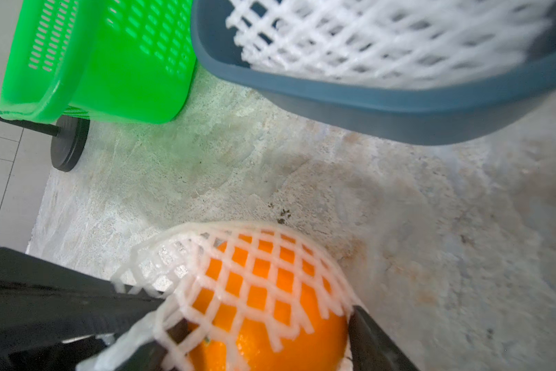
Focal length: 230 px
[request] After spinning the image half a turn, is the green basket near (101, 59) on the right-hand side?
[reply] Yes
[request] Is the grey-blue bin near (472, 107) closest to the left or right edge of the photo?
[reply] Right
